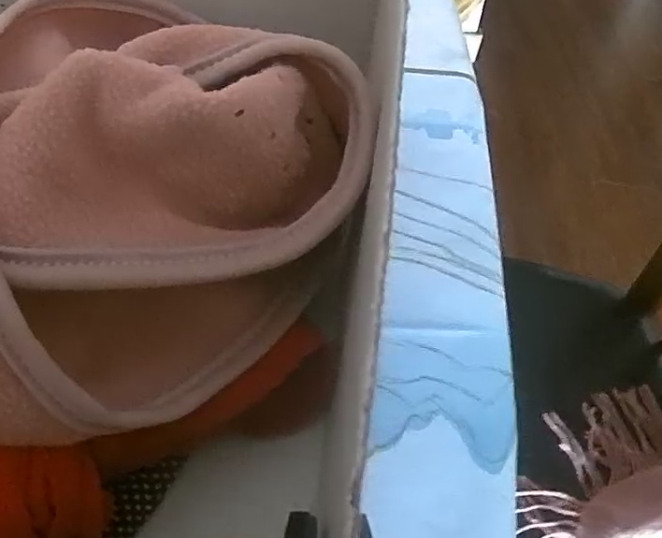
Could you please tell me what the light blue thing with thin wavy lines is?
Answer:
It is the outer side of an open box or container, with a wavy pattern on it.
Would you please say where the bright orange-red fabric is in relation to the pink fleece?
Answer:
The orange-red fabric is partly underneath the pink fleece.
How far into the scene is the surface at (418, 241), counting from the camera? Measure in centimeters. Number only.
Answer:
27.4
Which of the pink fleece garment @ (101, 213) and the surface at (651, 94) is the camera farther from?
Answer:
surface at (651, 94)
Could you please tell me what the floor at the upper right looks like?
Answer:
It is a brown floor that looks like wood.
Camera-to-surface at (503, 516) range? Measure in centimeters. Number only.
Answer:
21.2
